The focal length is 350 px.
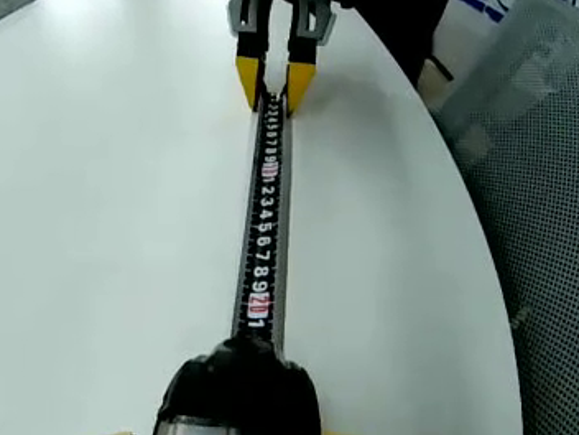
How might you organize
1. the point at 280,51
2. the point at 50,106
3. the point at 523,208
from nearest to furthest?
the point at 523,208
the point at 50,106
the point at 280,51

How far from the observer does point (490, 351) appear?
6.82 inches

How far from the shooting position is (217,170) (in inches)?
9.71

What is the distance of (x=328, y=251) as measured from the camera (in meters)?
0.208

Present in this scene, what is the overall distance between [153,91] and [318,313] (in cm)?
27.7

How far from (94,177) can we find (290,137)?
6.12 inches

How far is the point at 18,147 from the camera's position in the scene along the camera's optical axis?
0.260m

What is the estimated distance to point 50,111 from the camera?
0.997ft

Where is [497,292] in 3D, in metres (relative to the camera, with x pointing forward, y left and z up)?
(0.202, -0.142, -0.044)

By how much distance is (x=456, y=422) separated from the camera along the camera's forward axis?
145mm

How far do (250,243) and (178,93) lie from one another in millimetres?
204

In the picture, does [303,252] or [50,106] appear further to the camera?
[50,106]

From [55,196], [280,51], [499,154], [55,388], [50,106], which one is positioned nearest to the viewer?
[55,388]

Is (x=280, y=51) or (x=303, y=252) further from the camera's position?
(x=280, y=51)

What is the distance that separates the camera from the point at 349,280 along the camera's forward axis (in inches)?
7.70

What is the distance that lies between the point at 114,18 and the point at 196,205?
0.571 metres

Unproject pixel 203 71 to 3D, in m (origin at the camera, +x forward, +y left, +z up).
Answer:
(0.359, 0.090, 0.165)

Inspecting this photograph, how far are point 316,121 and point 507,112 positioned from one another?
0.616 feet

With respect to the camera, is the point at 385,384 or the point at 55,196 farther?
the point at 55,196

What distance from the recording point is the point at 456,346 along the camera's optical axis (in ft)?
0.571

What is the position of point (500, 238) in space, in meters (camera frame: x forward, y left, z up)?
(0.256, -0.179, -0.011)

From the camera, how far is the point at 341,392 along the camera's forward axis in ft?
0.500

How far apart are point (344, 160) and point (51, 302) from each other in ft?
0.742
